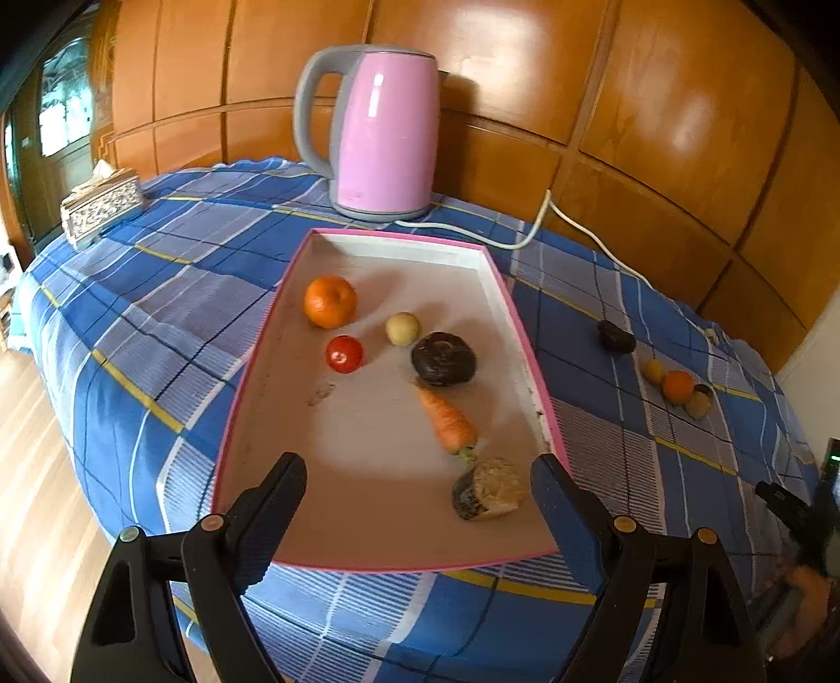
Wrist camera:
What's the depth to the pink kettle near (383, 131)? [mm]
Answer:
308 mm
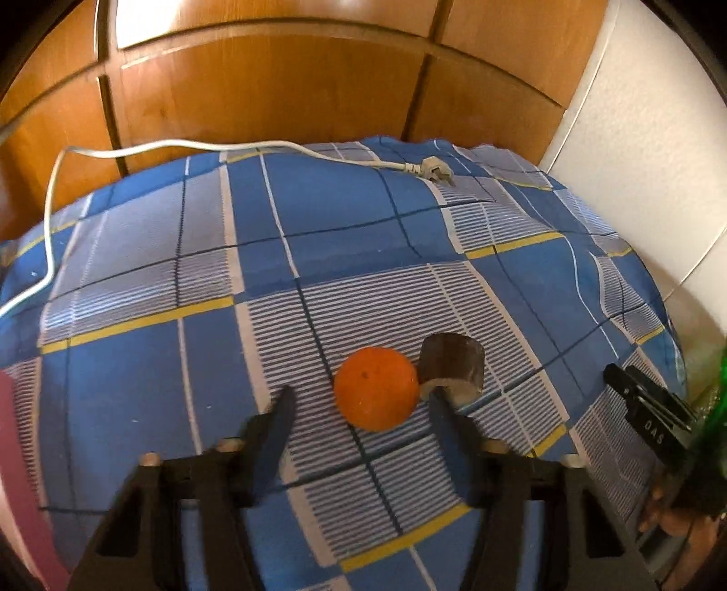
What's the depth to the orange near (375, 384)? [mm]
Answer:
111 mm
